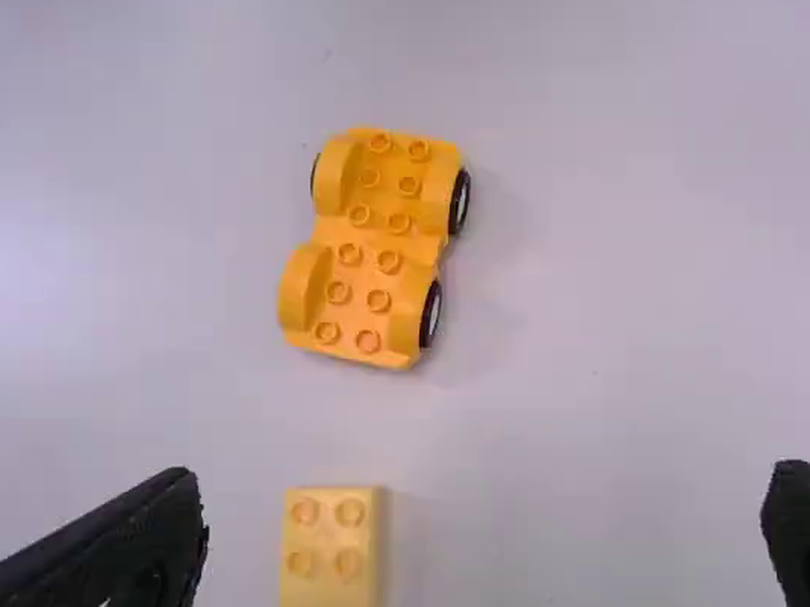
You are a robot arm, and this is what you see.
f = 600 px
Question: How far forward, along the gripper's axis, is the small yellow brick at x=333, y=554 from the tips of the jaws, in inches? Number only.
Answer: 2.8

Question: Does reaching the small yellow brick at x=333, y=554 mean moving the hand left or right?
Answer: left

